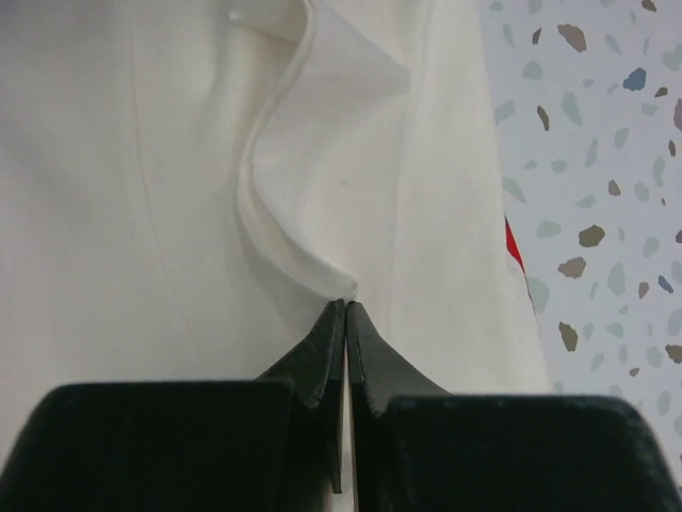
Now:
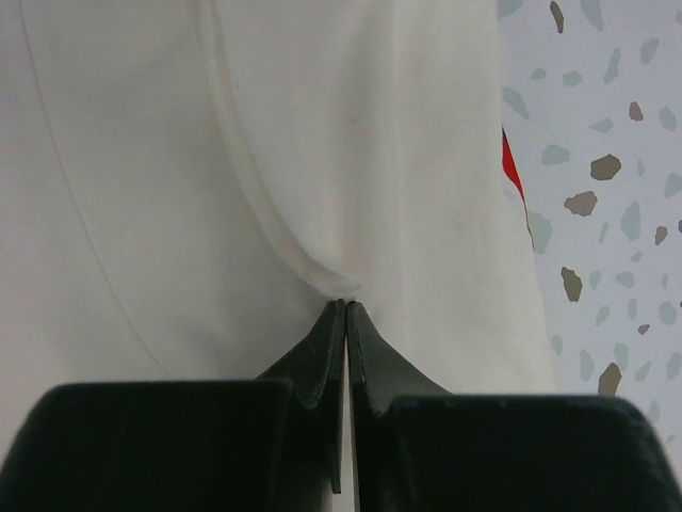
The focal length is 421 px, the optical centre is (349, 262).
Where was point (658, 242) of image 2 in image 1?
[641, 296]
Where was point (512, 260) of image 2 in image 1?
[516, 322]
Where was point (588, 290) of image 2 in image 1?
[583, 341]
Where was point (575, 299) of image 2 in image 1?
[572, 349]
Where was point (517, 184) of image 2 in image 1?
[517, 257]
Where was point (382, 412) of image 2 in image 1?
on the gripper
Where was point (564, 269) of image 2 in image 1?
[561, 323]
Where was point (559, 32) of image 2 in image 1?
[546, 130]
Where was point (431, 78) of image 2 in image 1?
[444, 179]
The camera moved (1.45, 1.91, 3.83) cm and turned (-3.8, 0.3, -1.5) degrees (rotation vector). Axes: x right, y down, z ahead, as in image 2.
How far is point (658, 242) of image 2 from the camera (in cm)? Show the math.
Same point in image 1: (641, 296)
Lens distortion: small
Corrected for the turn = (641, 296) rotated by (3.8, -0.3, 1.5) degrees = (636, 275)
Disparity in y = 275 - 242 = 33 px
Pixels from centre = 275 - 262 = 13 px
Depth = (focal length · move down - pixels from centre · move ahead) / disparity = (421 · 1.91 - 13 · 3.83) / 33 = (804.11 - 49.79) / 33 = 754.32 / 33 = 22.9 cm
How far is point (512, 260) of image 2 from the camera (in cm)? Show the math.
Same point in image 1: (516, 322)
Lens distortion: small
Corrected for the turn = (516, 322) rotated by (3.8, -0.3, 1.5) degrees = (511, 298)
Disparity in y = 298 - 260 = 38 px
Pixels from centre = 298 - 262 = 36 px
Depth = (focal length · move down - pixels from centre · move ahead) / disparity = (421 · 1.91 - 36 · 3.83) / 38 = (804.11 - 137.88) / 38 = 666.23 / 38 = 17.5 cm
